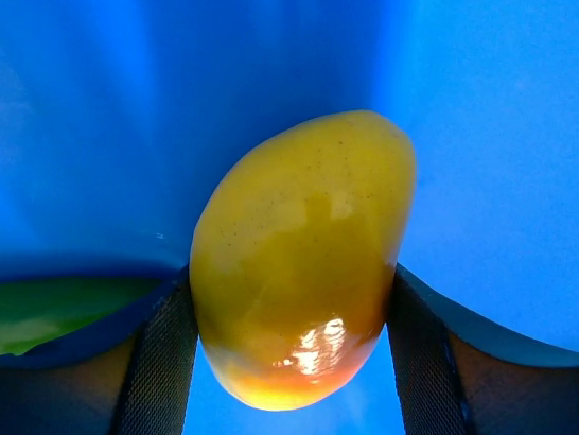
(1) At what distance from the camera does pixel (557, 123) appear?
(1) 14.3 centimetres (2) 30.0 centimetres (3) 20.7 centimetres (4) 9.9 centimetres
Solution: (1)
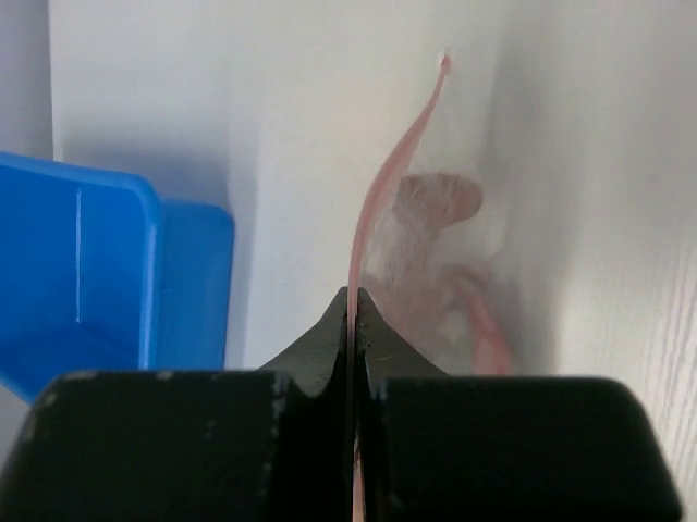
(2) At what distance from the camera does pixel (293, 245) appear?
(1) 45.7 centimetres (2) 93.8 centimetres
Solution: (1)
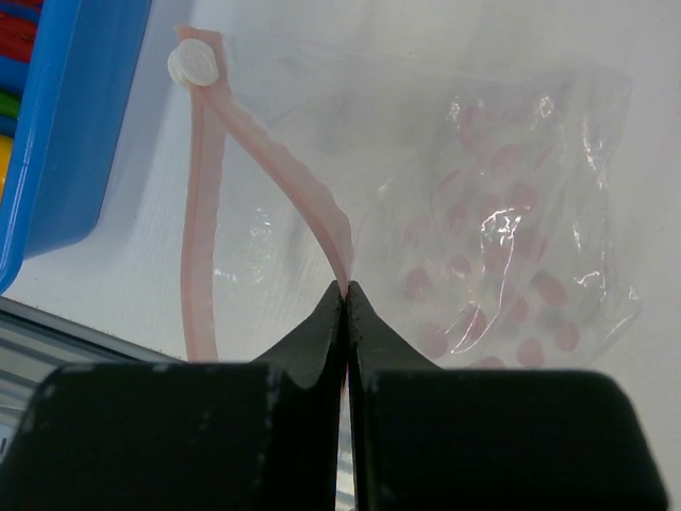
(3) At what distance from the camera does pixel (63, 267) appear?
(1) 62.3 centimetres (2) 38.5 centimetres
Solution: (2)
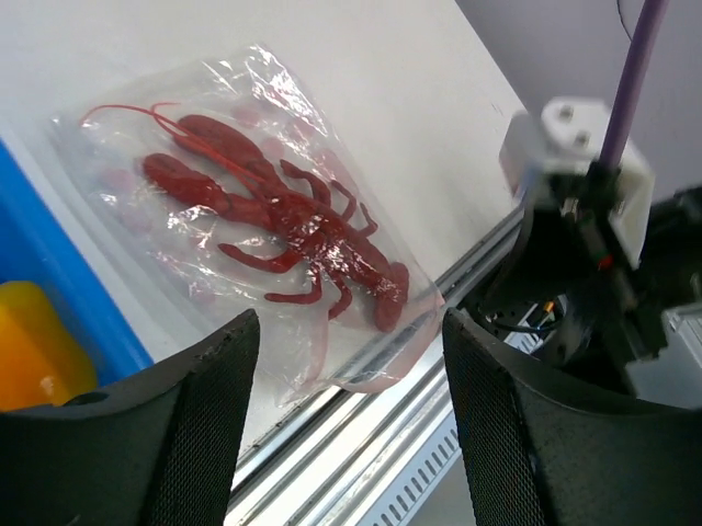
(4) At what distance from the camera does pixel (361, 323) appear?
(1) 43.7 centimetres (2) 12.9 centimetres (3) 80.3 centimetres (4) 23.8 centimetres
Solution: (1)
